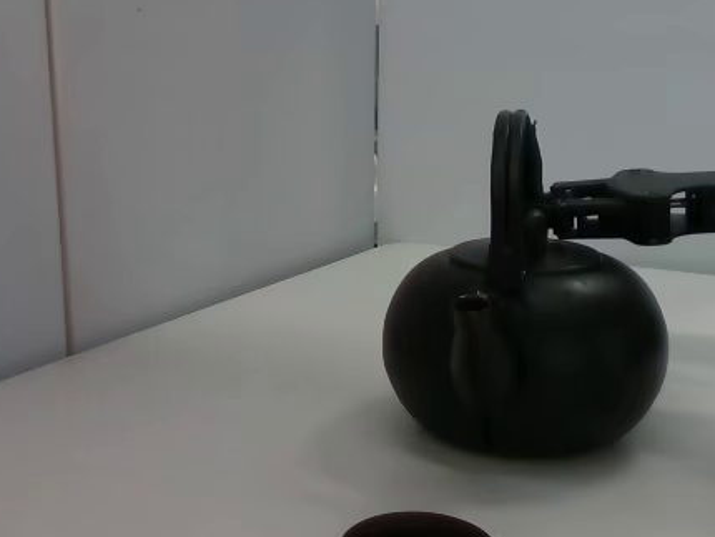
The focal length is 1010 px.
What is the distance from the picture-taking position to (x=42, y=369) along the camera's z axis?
1.947 ft

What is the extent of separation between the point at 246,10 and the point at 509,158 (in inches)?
14.33

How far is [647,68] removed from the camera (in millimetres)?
820

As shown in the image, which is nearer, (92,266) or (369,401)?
(369,401)

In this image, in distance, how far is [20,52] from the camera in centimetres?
56.4

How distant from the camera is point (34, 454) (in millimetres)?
471

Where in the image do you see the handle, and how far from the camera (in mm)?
(512, 183), 436 mm

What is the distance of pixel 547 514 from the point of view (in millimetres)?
411

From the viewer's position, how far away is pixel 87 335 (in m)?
0.634

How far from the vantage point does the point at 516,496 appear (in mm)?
427

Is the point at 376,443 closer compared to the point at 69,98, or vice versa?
the point at 376,443

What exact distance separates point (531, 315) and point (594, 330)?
0.029m

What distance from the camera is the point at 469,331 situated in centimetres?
39.1

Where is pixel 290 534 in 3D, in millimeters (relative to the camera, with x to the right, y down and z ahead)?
(-26, 103, 394)

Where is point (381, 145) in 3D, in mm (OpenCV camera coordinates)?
(22, -115, 941)

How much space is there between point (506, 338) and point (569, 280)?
0.052 meters

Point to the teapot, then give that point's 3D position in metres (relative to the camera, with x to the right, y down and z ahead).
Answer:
(531, 348), at (0.073, 0.034, 0.429)

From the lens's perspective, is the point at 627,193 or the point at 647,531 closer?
the point at 647,531

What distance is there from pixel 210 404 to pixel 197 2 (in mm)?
300
